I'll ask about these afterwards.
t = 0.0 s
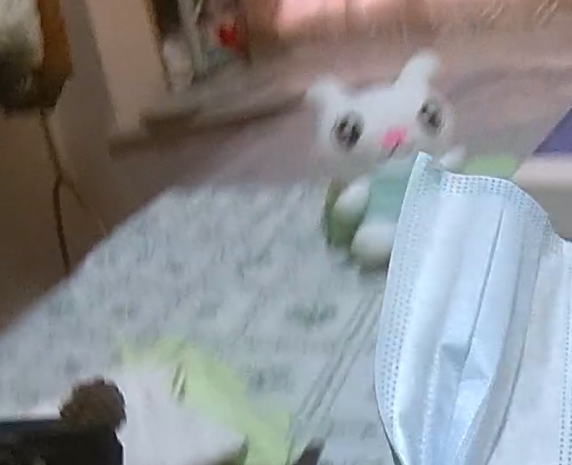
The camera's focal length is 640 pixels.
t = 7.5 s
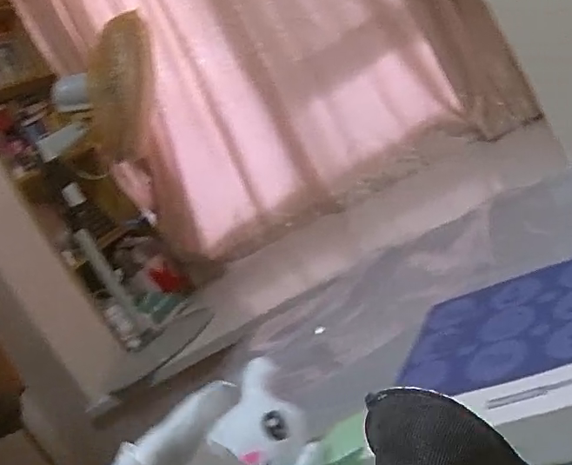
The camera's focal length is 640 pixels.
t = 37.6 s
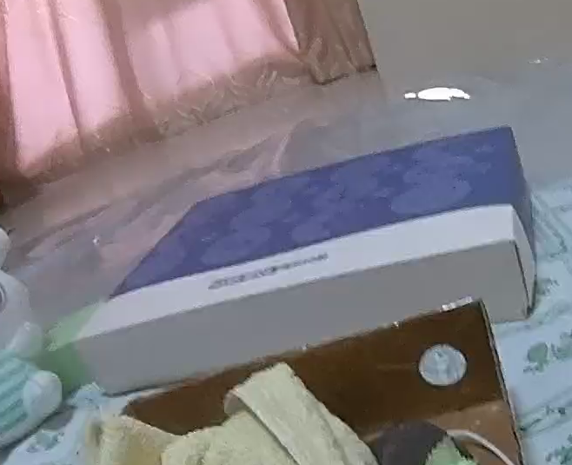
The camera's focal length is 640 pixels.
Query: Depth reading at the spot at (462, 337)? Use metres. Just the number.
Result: 0.32
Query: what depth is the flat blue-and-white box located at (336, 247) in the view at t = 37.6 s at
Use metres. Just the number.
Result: 0.46
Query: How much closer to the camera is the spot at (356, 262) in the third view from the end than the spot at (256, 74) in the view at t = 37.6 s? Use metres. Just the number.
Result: 1.44
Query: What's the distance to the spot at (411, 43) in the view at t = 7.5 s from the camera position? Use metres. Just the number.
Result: 1.97
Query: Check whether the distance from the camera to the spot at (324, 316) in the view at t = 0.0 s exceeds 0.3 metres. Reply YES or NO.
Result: YES
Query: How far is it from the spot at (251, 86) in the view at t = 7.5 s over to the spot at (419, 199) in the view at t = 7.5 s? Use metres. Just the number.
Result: 0.78
